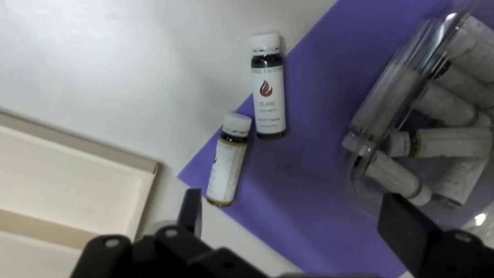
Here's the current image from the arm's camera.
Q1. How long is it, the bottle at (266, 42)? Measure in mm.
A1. about 84mm

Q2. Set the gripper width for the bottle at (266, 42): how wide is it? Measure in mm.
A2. about 24mm

